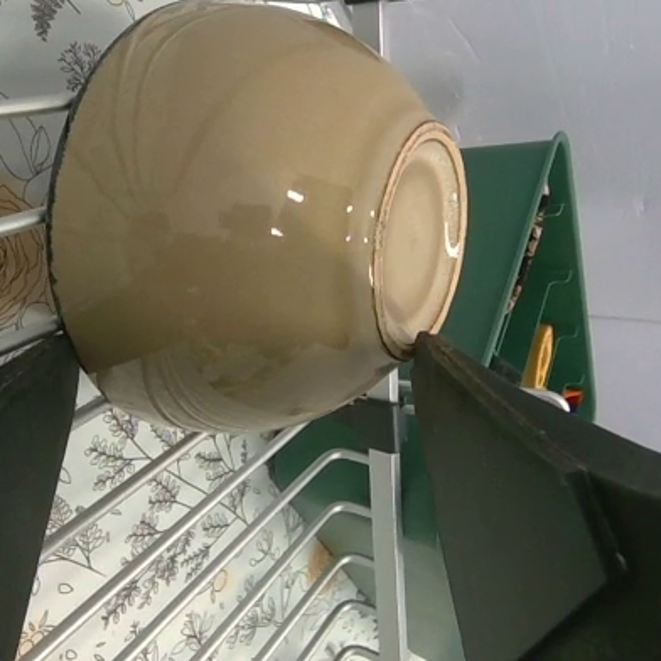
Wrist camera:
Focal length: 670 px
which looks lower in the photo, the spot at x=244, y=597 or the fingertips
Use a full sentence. In the photo, the spot at x=244, y=597 appears lower than the fingertips.
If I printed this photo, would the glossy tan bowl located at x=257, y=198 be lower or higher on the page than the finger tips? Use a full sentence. In the photo, the glossy tan bowl located at x=257, y=198 appears higher than the finger tips.
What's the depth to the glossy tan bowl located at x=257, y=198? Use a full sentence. The camera's distance to the glossy tan bowl comes out to 0.115 m.
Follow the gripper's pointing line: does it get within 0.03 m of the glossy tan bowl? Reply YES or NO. NO.
